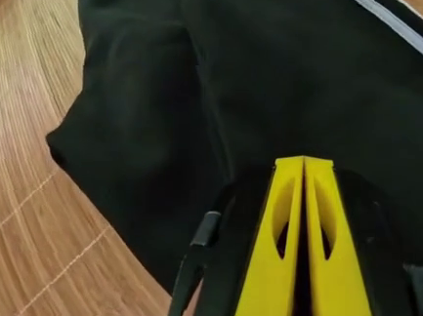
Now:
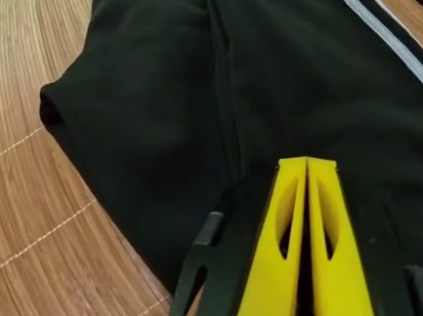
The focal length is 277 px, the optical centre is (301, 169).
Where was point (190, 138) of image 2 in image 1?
[181, 154]
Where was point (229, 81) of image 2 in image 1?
[211, 91]
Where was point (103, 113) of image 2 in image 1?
[99, 148]
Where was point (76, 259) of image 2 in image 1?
[103, 276]
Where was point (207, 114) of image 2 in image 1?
[195, 128]
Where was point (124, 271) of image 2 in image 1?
[143, 282]
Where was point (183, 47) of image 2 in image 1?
[165, 66]
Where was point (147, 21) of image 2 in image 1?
[130, 49]
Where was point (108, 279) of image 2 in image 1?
[131, 290]
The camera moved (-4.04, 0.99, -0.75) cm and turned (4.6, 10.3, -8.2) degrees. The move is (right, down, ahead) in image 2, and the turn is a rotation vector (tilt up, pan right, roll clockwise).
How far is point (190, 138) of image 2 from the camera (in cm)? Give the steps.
In image 1: (181, 154)
Lens distortion: too large to triangulate
Depth ≈ 17.1 cm
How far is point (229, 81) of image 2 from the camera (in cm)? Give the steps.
In image 1: (211, 91)
Lens distortion: too large to triangulate
Depth ≈ 19.2 cm
